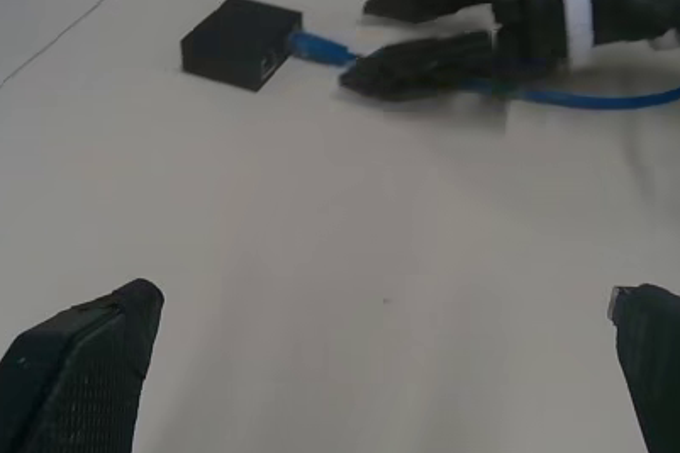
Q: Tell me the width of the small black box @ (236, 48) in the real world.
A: 2.0 inches
